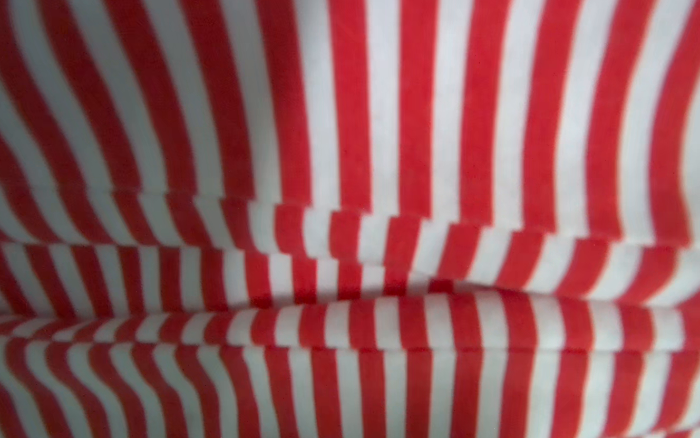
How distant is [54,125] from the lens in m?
0.067

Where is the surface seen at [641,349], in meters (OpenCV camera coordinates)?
(0.057, 0.024, 0.062)

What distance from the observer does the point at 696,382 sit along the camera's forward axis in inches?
2.50

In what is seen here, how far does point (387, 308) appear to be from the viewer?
7.0cm

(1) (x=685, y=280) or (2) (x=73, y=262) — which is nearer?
(1) (x=685, y=280)

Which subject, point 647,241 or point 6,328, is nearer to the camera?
point 647,241

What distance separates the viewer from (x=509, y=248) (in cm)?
6.2

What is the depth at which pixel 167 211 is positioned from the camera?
7.0 centimetres

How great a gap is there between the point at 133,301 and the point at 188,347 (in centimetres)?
1.8

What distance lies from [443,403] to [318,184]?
0.156ft

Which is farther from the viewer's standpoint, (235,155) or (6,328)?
(6,328)

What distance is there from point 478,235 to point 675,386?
0.170ft

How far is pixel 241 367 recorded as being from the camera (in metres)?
0.073

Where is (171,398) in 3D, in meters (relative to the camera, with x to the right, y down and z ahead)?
(-0.039, 0.037, 0.080)

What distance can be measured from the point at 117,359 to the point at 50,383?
0.059 feet

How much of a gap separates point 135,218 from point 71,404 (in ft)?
0.155

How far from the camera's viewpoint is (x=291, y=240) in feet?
0.222

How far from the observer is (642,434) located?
0.067 m

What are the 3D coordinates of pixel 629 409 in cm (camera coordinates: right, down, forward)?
(5.8, 3.7, 6.5)

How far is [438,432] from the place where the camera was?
71 millimetres
